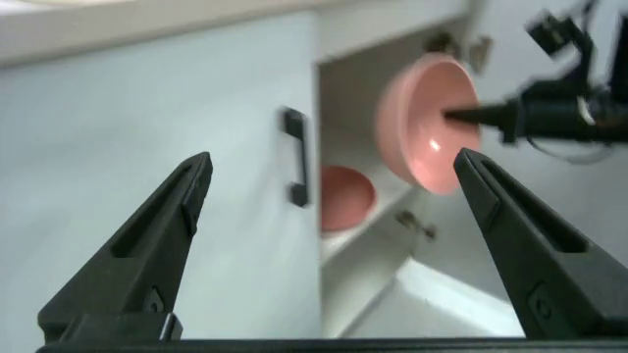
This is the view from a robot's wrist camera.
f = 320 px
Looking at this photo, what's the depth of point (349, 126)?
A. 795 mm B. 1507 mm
A. 795 mm
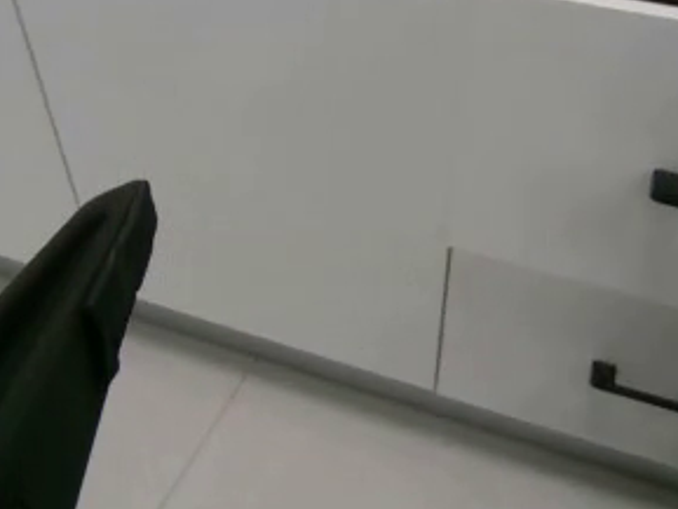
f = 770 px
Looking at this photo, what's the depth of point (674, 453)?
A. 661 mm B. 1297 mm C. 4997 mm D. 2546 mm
A. 661 mm
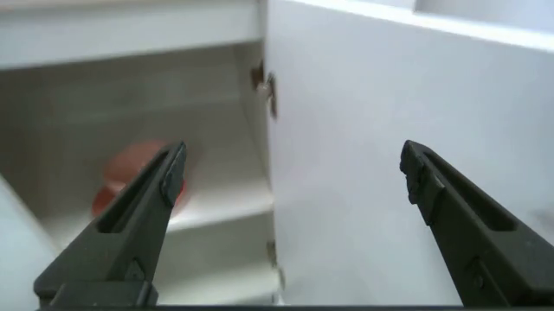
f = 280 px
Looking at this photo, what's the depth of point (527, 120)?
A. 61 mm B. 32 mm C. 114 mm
C. 114 mm
